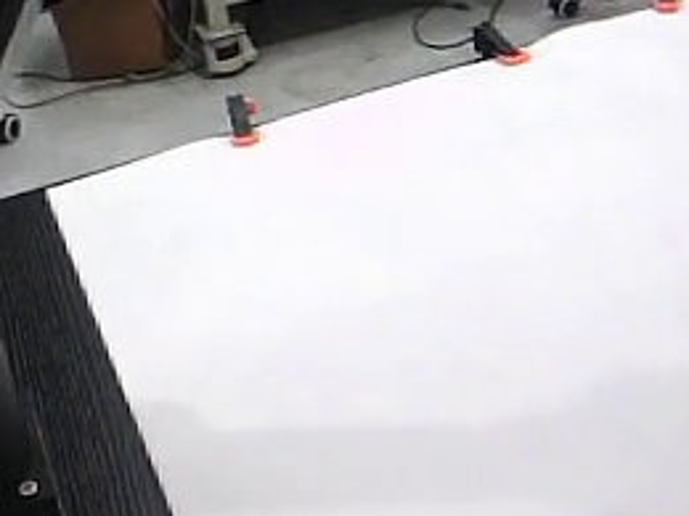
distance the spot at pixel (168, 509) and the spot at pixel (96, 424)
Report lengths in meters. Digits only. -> 0.074
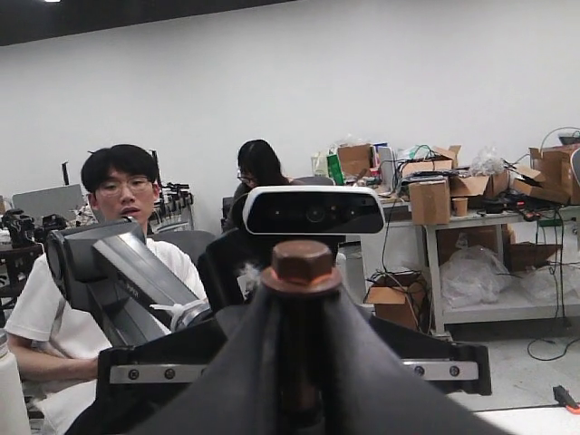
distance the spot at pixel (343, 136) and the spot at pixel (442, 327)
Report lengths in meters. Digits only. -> 1.581
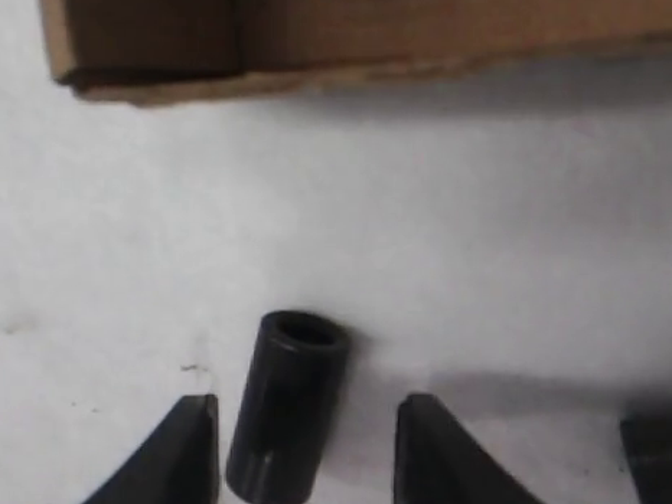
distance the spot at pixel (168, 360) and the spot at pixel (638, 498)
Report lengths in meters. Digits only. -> 0.091
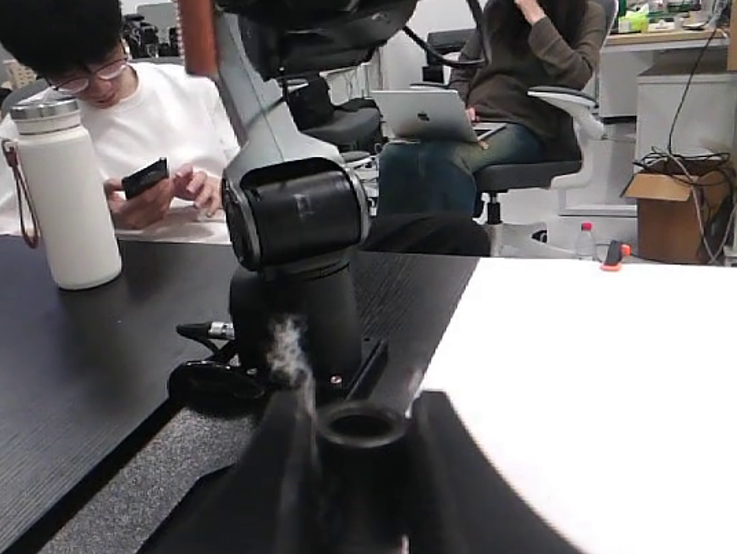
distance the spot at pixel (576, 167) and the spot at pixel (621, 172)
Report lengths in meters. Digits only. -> 0.975
